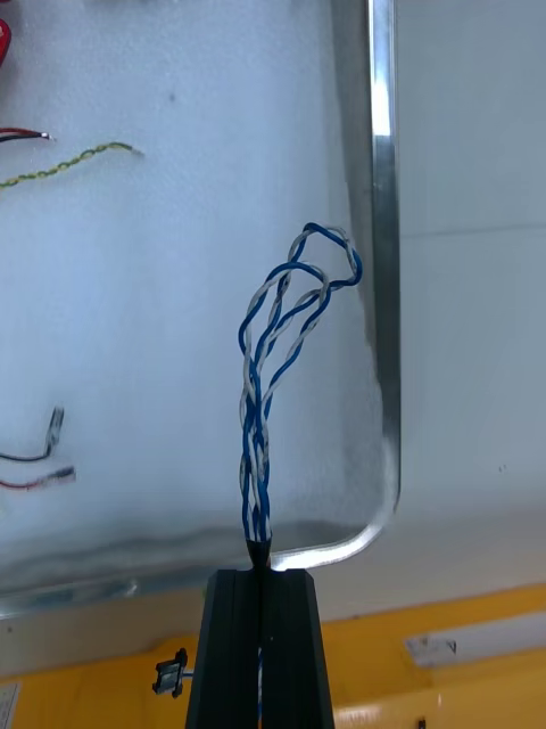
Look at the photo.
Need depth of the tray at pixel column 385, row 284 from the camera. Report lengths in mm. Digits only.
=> 204
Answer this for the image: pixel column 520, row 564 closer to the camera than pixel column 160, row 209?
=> no
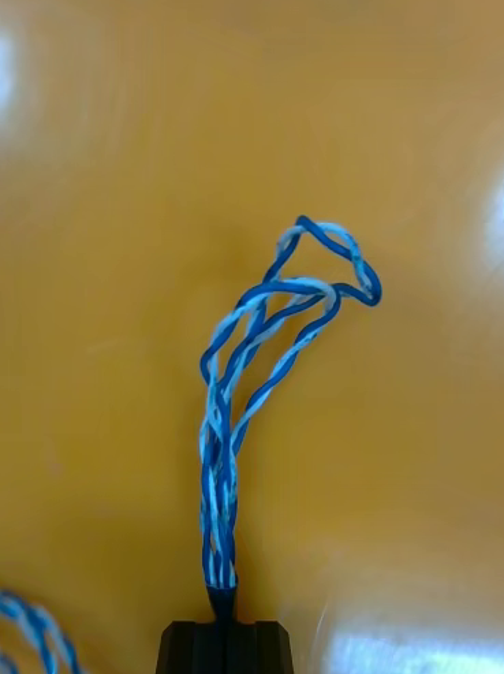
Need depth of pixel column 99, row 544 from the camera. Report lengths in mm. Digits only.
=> 97
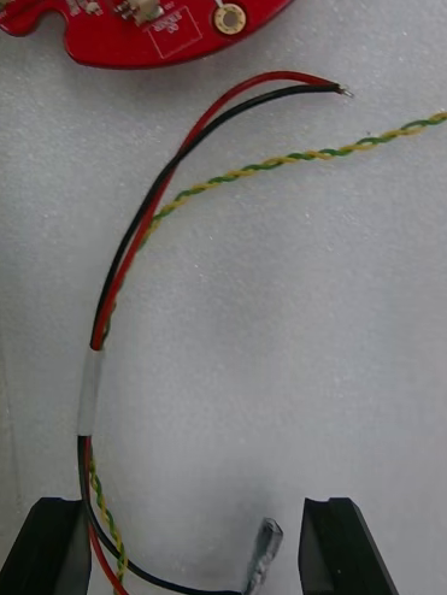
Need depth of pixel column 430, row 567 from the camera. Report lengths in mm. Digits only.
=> 154
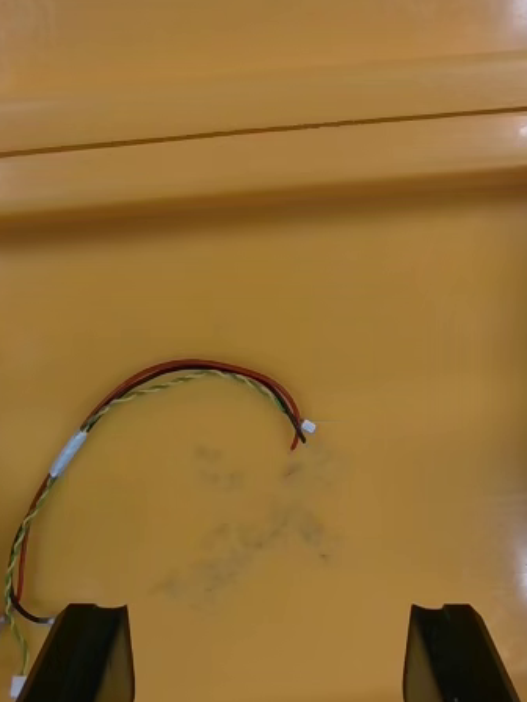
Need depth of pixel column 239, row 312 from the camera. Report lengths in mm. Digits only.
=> 241
